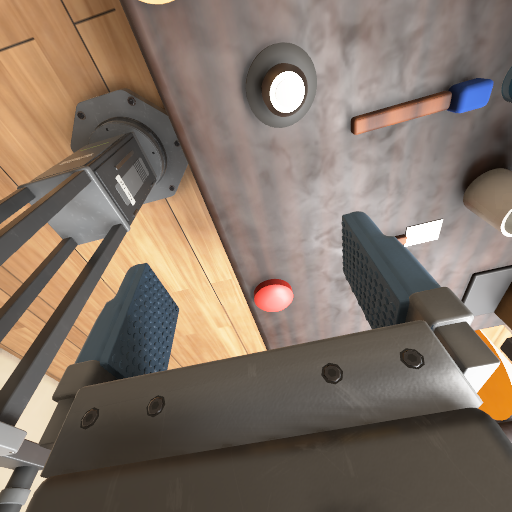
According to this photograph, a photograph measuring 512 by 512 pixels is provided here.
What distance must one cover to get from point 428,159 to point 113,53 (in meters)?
0.930

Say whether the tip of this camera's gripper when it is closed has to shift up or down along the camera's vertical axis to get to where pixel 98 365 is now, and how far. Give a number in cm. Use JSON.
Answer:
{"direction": "down", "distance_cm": 3.0}

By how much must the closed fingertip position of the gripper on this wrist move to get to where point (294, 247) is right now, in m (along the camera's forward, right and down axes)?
(0.266, 0.063, -0.019)

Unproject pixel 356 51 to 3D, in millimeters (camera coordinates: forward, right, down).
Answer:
(249, 99, -202)

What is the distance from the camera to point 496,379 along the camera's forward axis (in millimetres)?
1281

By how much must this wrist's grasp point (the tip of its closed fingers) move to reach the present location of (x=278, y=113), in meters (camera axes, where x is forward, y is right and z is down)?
(0.112, 0.025, -0.143)

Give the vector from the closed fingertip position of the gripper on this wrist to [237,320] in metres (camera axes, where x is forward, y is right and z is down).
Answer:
(1.502, -0.117, 0.412)

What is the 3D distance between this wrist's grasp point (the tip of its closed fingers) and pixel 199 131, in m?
0.219

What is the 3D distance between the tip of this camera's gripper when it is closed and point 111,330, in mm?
67

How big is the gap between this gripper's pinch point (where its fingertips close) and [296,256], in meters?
0.287

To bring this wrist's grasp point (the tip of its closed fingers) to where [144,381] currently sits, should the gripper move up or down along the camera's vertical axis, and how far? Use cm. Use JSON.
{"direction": "down", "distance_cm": 2.8}

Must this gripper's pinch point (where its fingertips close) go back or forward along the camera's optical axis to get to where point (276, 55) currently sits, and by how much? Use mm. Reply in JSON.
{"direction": "forward", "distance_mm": 103}

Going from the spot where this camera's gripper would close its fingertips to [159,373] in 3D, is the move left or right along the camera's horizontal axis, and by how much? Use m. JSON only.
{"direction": "left", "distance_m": 0.023}

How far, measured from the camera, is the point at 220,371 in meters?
0.064

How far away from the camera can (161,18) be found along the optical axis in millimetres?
223

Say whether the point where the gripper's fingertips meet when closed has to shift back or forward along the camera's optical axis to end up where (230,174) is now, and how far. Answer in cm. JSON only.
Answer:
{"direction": "forward", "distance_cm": 18.5}

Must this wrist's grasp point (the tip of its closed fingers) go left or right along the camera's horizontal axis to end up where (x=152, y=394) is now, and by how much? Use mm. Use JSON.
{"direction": "left", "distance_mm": 24}

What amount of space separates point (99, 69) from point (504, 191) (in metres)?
1.053

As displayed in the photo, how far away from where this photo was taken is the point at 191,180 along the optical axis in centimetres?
103.0

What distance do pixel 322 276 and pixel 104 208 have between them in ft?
1.685
